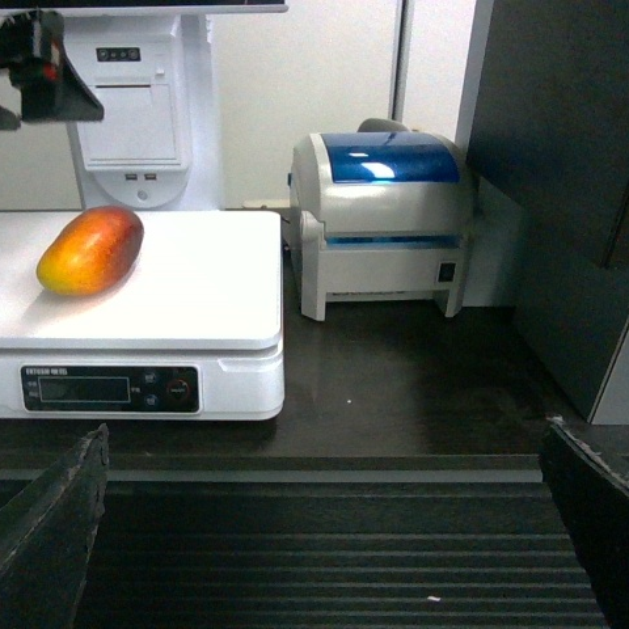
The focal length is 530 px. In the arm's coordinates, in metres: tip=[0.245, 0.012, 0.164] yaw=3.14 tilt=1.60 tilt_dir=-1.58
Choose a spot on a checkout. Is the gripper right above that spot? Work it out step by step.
Checkout: at (364, 408)
Spot straight below the gripper: below the image
Offset right in the image ~ 0.069 m
Offset up in the image ~ 0.285 m
Image right, in the arm's axes = (cos(yaw), sin(yaw)) = (cos(3.14), sin(3.14)) = (-1.000, 0.002)
Image up, in the arm's axes = (-sin(yaw), cos(yaw)) = (-0.002, -1.000)
Move = offset right * image right + offset up * image up = 0.069 * (-1.000, 0.002) + 0.285 * (-0.002, -1.000) = (-0.070, -0.285) m
Goal = tip + move = (0.245, 0.012) + (-0.070, -0.285) = (0.175, -0.273) m
Length of the move = sqrt((-0.070)**2 + (-0.285)**2) = 0.293 m
Lined up (within 0.02 m)? 0.293 >= 0.02, so no
